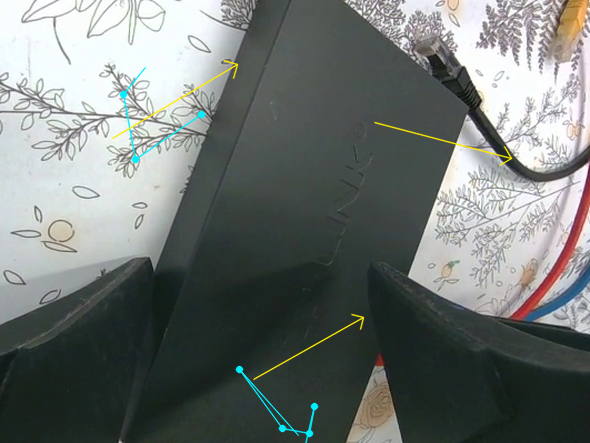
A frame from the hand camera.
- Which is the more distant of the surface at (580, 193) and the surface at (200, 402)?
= surface at (580, 193)
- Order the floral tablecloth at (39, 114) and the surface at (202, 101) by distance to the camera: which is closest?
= floral tablecloth at (39, 114)
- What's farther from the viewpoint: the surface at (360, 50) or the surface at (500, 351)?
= surface at (360, 50)
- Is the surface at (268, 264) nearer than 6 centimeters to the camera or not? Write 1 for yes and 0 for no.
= 0
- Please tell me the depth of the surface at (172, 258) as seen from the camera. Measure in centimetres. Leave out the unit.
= 14.1
